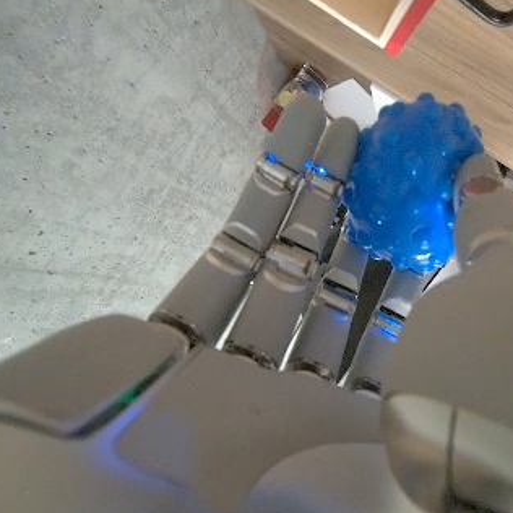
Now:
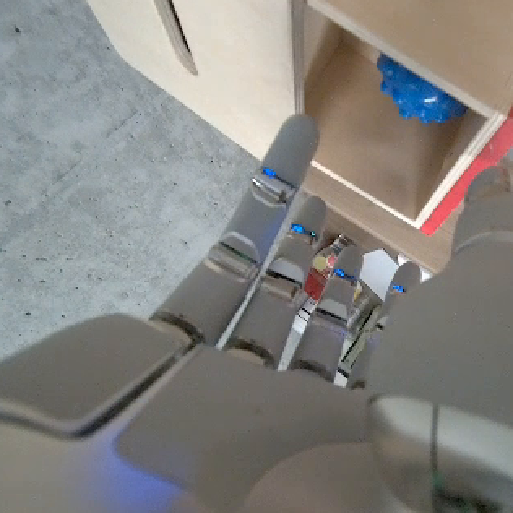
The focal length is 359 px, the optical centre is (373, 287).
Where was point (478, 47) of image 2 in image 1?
out of view
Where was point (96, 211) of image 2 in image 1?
[18, 50]
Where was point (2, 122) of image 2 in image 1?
out of view
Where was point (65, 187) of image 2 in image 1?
out of view
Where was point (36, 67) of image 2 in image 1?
out of view
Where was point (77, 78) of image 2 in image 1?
out of view
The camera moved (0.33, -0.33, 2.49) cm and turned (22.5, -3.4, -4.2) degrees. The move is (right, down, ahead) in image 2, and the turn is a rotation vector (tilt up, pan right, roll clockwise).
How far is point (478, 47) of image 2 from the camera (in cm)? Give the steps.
In image 1: out of view, so can't triangulate
Estimated depth ≈ 14.0 cm
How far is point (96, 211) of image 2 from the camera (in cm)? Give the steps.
In image 1: (18, 50)
Lens distortion: small, but non-square pixels can throw off triangulation
Estimated depth ≈ 49.8 cm
